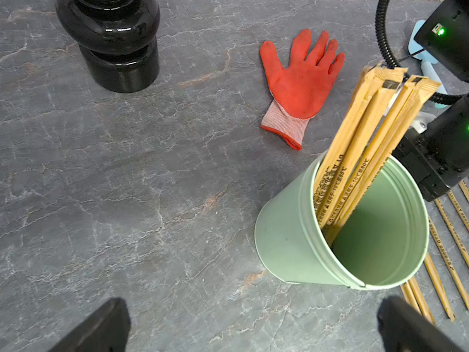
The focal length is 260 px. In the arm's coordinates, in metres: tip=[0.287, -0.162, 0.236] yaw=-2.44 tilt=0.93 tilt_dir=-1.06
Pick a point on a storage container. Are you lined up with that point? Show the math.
Storage container: at (296, 242)
Going straight down, the gripper lands at: (199, 299)
Error right in the image ≈ 0.065 m
Error up in the image ≈ 0.042 m
Image right, in the arm's axes = (cos(yaw), sin(yaw)) = (cos(-2.44), sin(-2.44)) = (-0.764, -0.645)
Image up, in the arm's axes = (-sin(yaw), cos(yaw)) = (0.645, -0.764)
Move = error right × image right + error up × image up = 0.065 × (-0.764, -0.645) + 0.042 × (0.645, -0.764) = (-0.023, -0.074) m
Target = tip + move = (0.287, -0.162) + (-0.023, -0.074) = (0.264, -0.236) m
Length of the move = √((-0.023)² + (-0.074)²) = 0.077 m
Lined up (within 0.02 m)? 0.077 ≥ 0.02, so no
